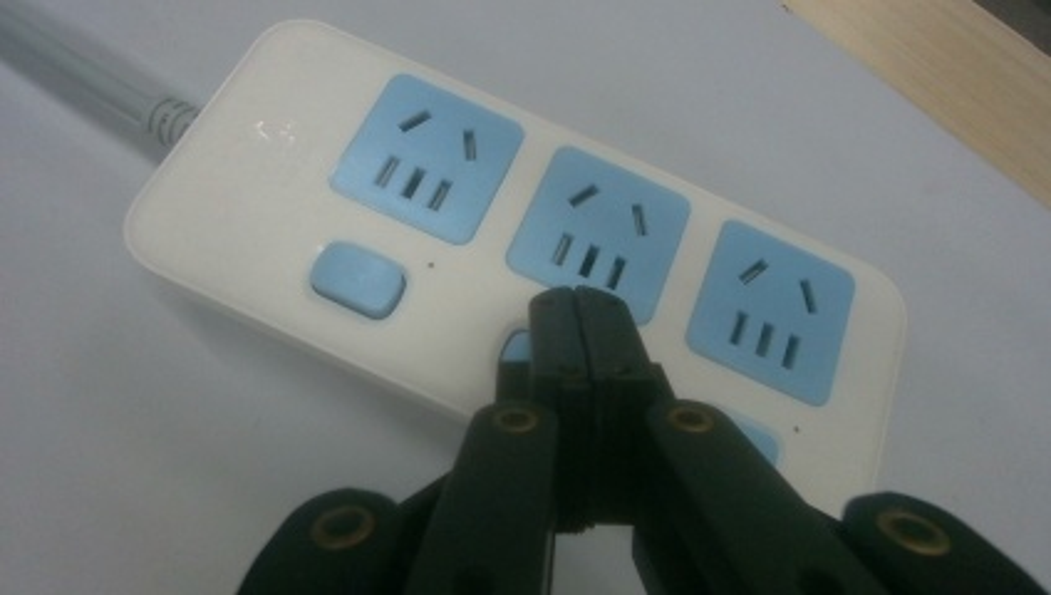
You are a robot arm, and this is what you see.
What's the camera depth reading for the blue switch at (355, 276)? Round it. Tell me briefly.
It's roughly 0.11 m from the lens.
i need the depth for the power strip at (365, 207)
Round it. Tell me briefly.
Around 0.12 m.
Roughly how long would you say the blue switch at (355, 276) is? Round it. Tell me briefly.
That's around 0.02 m.
